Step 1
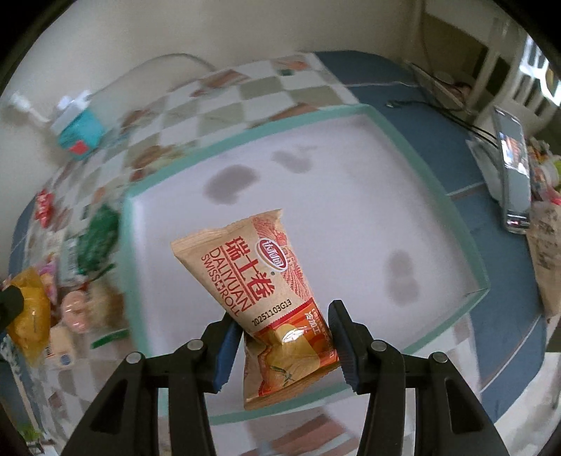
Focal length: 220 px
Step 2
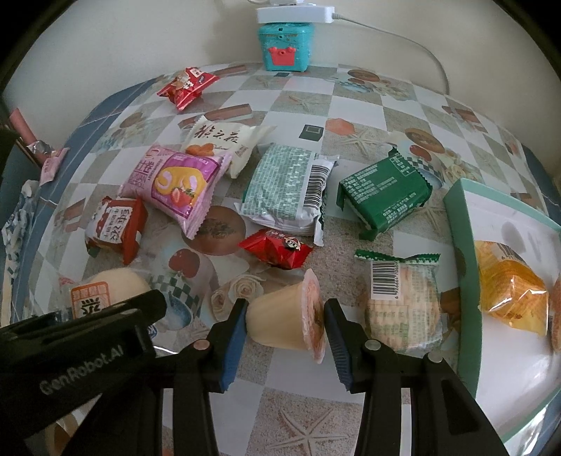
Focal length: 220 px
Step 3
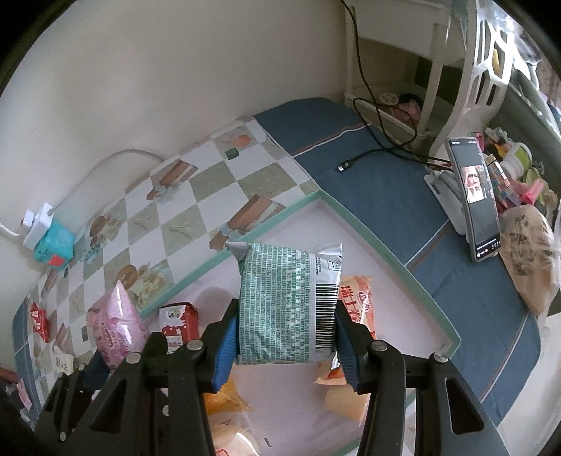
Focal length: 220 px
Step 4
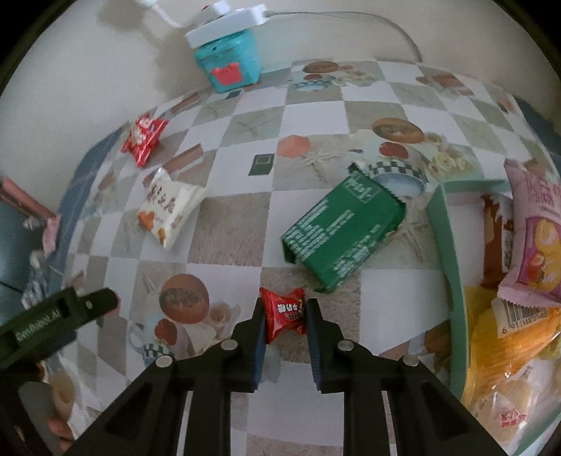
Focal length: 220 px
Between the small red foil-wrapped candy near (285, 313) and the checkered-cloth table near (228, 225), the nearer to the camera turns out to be the small red foil-wrapped candy.
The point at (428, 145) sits 15.1 centimeters from the camera.
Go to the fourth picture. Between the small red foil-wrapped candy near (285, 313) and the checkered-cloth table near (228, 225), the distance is 9.0 centimeters.
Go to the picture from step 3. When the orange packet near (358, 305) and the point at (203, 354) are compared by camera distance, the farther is the orange packet near (358, 305).
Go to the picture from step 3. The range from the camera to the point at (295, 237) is 24.7 centimeters.
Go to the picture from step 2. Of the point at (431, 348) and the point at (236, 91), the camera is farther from the point at (236, 91).
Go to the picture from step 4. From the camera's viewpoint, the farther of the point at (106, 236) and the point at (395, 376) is the point at (106, 236).
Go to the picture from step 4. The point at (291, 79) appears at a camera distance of 23.5 centimeters.
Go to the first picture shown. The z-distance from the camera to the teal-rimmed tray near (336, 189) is 19.3 centimeters.
